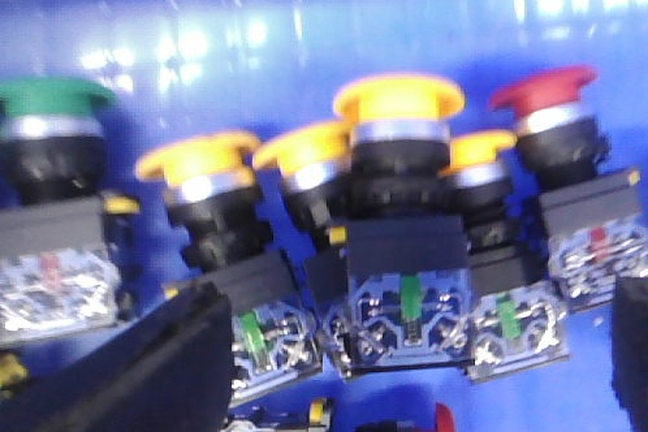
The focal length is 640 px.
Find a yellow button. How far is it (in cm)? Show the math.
Position in the image: (393, 95)
Edges: (334, 100), (463, 94)
Apparent size = sqrt((463 - 334)^2 + (100 - 94)^2) = 129 px
True size: about 3.7 cm
Depth = focal length * true size / apparent size = 640 * 3.7 / 129 = 18.4 cm
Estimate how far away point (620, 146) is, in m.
0.237
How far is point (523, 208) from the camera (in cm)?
22.1
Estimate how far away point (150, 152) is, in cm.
21.9
